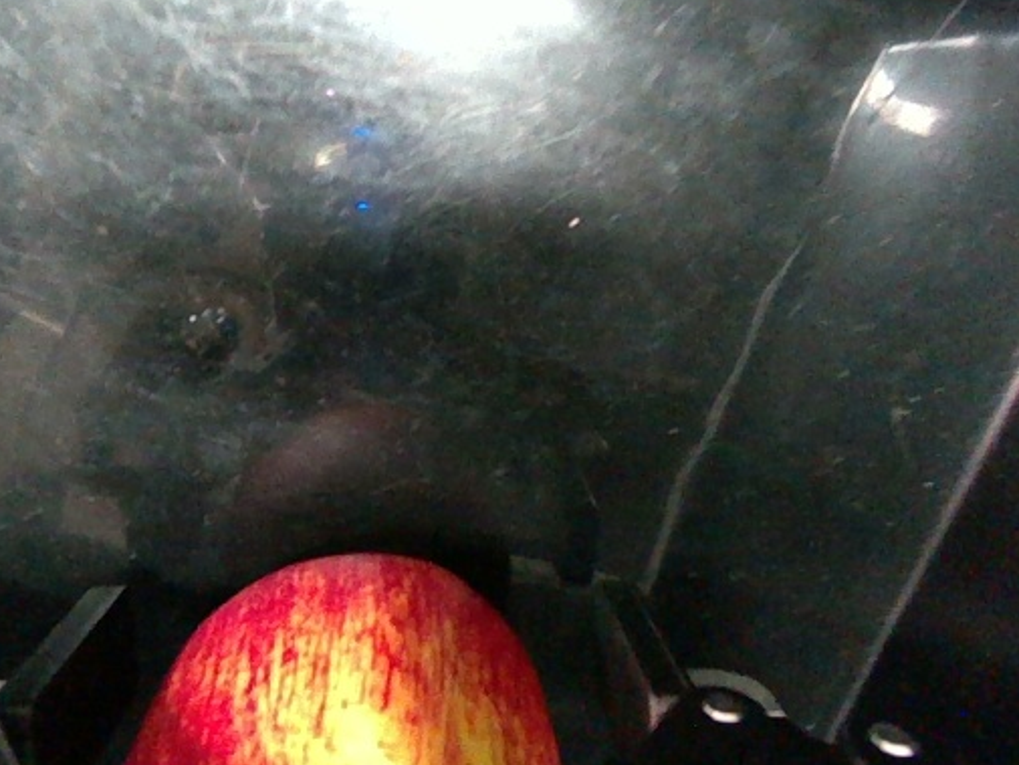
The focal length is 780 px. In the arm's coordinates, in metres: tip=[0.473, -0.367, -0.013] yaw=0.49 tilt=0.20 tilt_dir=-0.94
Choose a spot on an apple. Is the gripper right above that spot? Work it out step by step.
Apple: at (352, 669)
Where the gripper would land: (368, 601)
Gap right in the image ~ 0.000 m
Gap up in the image ~ 0.021 m (measured in the arm's xy plane; from this camera angle, the point appears below the landing spot)
Image right, in the arm's axes = (cos(yaw), sin(yaw)) = (cos(0.49), sin(0.49)) = (0.882, 0.471)
Image up, in the arm's axes = (-sin(yaw), cos(yaw)) = (-0.471, 0.882)
Move = gap right * image right + gap up * image up = 0.000 * (0.882, 0.471) + 0.021 * (-0.471, 0.882) = (-0.010, 0.019) m
Goal = tip + move = (0.473, -0.367) + (-0.010, 0.019) = (0.463, -0.348) m
Distance to move = sqrt((-0.010)**2 + 0.019**2) = 0.021 m
Lined up (within 0.02 m)? 0.021 >= 0.02, so no
